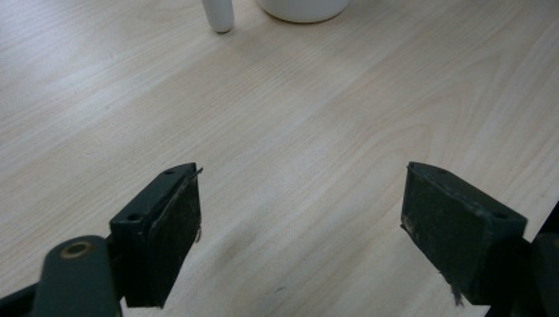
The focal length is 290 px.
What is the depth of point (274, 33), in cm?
19.1
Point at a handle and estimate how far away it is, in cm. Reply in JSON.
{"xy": [220, 23], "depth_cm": 18.3}
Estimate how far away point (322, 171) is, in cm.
13.9
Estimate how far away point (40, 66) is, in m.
0.18
